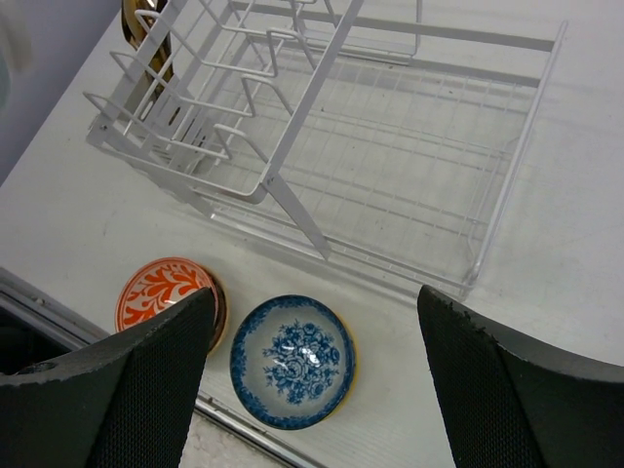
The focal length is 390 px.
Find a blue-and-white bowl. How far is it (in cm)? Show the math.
Location: (293, 350)
Opposite edges: (246, 317), (336, 407)
Size in the image = sqrt((336 - 246)^2 + (407 - 317)^2) = 127 px
True size ≈ 11.9 cm
Distance from the camera = focal length * true size / size in the image = 390 * 11.9 / 127 = 36.5 cm
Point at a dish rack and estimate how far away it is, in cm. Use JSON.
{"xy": [382, 150], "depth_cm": 49.6}
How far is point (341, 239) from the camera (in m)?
0.470
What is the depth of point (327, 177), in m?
0.502
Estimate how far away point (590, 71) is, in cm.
46.1
